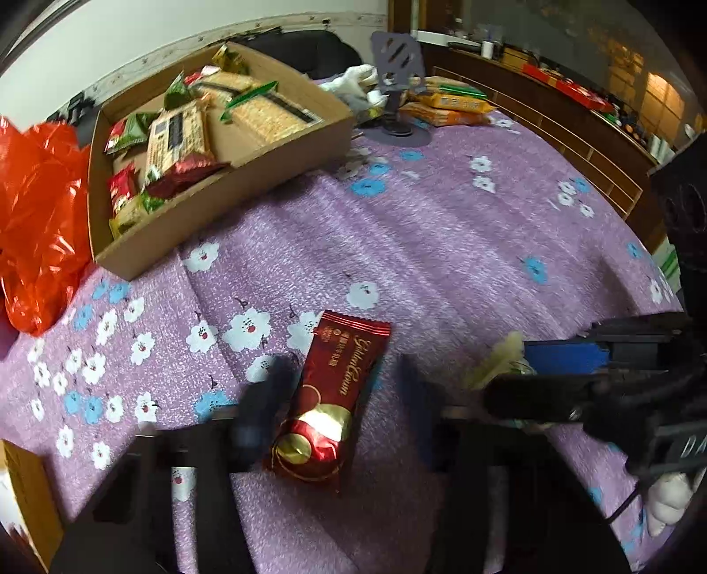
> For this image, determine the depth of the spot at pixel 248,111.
0.186 metres
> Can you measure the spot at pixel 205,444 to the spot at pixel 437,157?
0.276 metres
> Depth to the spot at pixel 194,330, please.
0.133 metres
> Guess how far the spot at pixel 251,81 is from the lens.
0.209 metres
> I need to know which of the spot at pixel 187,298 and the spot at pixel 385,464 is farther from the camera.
the spot at pixel 187,298
